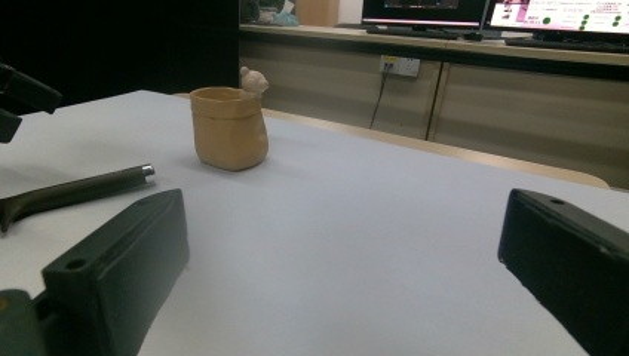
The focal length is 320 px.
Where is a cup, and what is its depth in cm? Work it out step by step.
Location: (227, 128)
Edge pixels: (193, 119), (263, 119)
Span in the image = 263 - 193 = 70 px
Physical span ≈ 7.4 cm
Distance from the camera = focal length * physical span / span in the image = 320 * 7.4 / 70 = 33.8 cm
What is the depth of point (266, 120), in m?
0.521
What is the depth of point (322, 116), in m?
1.678
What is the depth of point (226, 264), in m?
0.228
